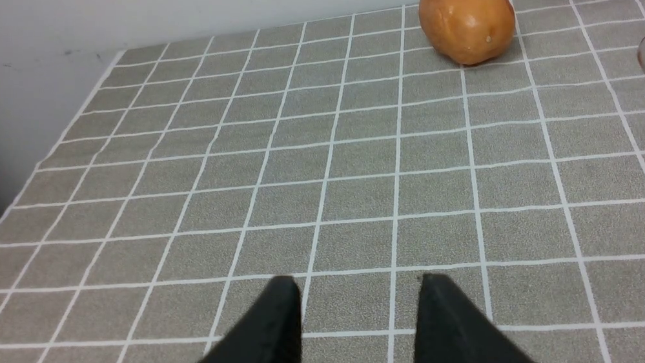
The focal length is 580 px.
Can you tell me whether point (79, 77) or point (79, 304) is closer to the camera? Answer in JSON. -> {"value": "point (79, 304)"}
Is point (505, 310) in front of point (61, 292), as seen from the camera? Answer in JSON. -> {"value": true}
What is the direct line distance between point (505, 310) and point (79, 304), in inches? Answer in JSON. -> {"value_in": 9.1}
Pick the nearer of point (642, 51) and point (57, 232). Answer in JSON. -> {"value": "point (642, 51)"}
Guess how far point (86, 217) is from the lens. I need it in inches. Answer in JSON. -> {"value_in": 15.3}
